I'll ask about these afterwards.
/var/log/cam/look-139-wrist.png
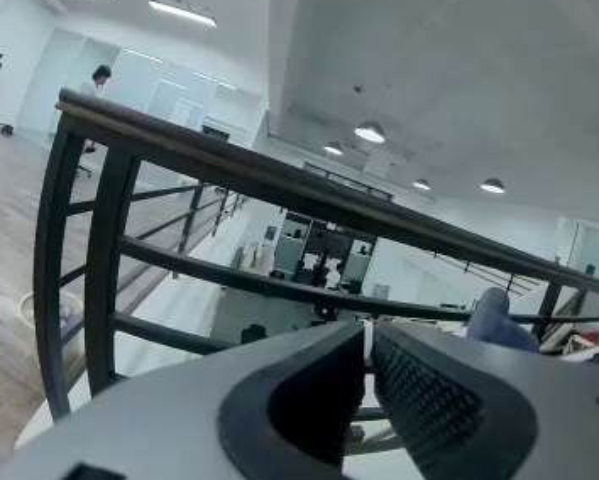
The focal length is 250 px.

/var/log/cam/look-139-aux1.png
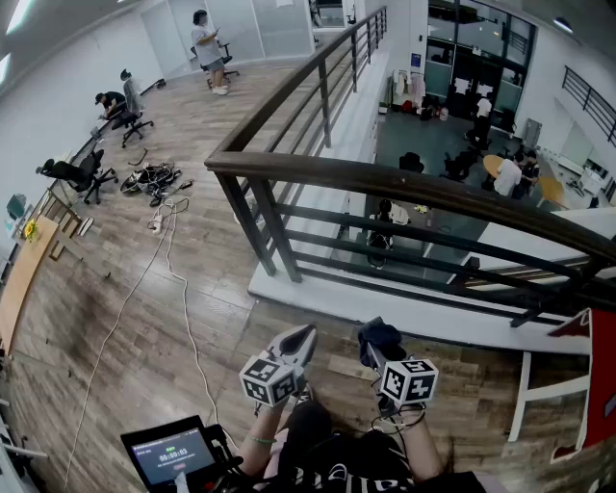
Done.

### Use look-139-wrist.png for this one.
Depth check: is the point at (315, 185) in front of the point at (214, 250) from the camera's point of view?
yes

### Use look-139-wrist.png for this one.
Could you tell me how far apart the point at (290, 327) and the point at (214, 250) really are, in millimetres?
~4993mm

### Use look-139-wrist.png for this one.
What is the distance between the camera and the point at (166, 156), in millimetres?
I'd say 470mm.

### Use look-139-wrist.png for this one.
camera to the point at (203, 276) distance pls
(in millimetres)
558mm or so.

